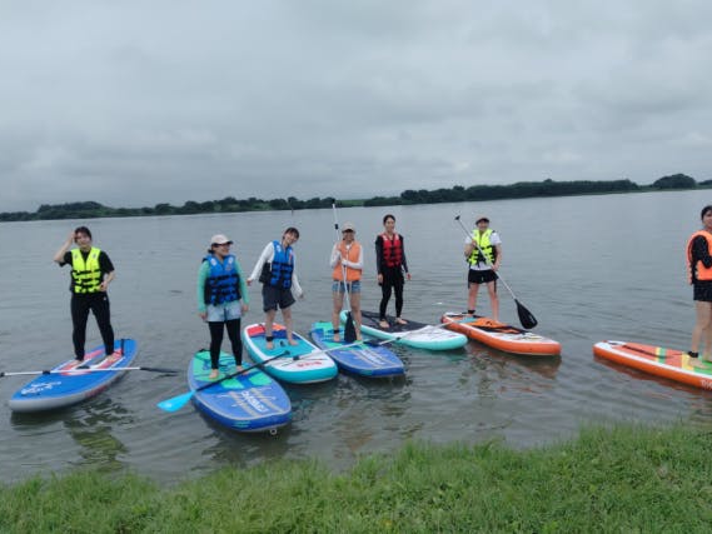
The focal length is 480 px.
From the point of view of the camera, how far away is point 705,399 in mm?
6881

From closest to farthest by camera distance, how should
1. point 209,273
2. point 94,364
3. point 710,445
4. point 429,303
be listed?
point 710,445
point 209,273
point 94,364
point 429,303

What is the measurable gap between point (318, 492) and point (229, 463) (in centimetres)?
180

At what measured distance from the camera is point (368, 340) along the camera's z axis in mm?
9330

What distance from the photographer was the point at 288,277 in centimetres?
868

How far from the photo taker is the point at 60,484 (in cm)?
472

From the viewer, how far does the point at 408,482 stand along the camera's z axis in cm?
434

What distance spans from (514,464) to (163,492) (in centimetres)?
336

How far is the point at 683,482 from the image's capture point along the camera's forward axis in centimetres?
416

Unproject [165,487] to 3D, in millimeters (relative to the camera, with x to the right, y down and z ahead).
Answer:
(-2016, 2337, 5116)

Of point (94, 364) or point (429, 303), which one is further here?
point (429, 303)

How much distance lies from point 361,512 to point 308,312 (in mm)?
10576

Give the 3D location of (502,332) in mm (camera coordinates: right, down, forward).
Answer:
(3004, 1344, 9989)

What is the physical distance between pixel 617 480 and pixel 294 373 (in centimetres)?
486

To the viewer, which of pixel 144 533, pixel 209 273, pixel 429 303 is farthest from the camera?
pixel 429 303

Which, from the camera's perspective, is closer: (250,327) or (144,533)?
(144,533)

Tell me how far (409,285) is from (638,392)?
11.2 m

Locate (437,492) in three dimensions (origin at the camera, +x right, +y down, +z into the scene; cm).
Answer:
(69, 192, 414)

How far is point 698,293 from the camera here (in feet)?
24.5

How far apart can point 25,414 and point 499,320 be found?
9958 millimetres

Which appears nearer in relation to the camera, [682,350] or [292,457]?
[292,457]

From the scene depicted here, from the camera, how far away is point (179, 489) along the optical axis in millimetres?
4612

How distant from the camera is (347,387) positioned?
7959 millimetres
